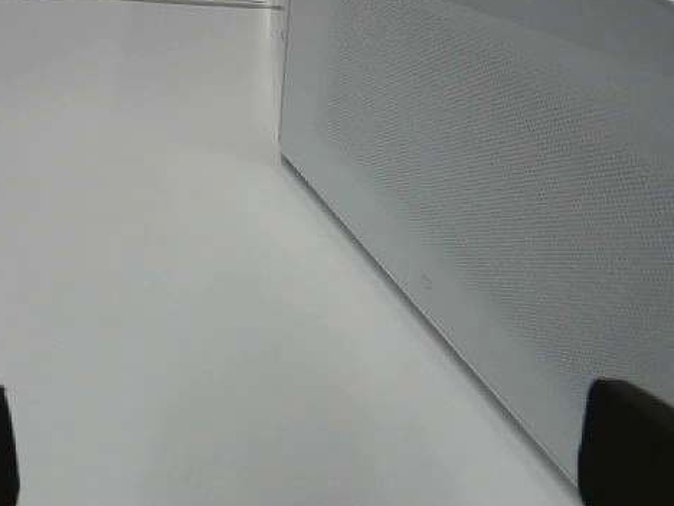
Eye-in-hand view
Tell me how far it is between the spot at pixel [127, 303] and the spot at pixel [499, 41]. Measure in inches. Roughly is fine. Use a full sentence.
In the real scene, the spot at pixel [127, 303] and the spot at pixel [499, 41] are separated by 10 inches, point to point.
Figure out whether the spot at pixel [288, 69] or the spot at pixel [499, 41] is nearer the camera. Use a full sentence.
Looking at the spot at pixel [499, 41] and the spot at pixel [288, 69], what sits nearer the lens is the spot at pixel [499, 41].
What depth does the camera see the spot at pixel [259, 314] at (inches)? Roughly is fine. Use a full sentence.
The spot at pixel [259, 314] appears at a camera distance of 17 inches.
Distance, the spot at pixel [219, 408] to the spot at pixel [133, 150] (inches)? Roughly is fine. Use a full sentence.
The estimated distance from the spot at pixel [133, 150] to the spot at pixel [219, 408] is 9 inches.
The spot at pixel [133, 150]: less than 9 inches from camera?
no
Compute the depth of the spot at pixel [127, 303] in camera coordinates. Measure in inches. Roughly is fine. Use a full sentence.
The z-distance from the camera to the spot at pixel [127, 303] is 17 inches.
